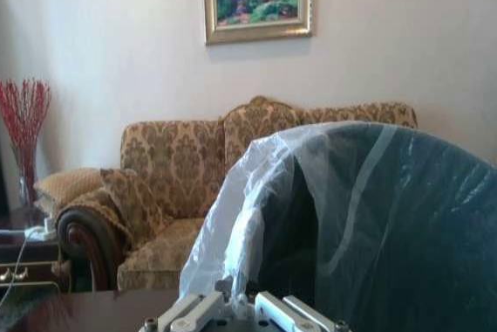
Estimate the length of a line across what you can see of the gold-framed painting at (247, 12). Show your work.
Real size ≈ 79.5 cm
Edges: (205, 12), (311, 12)
Size in the image = 311 - 205 = 106 px
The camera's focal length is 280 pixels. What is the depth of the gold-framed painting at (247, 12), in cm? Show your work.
Distance = focal length × real size / size in the image = 280 × 79.5 / 106 = 210.0 cm
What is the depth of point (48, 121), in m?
2.341
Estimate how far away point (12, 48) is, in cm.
227.9
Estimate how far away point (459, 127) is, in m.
2.141
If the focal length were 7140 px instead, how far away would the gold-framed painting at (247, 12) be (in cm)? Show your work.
Distance = focal length × real size / size in the image = 7140 × 79.5 / 106 = 5355.0 cm
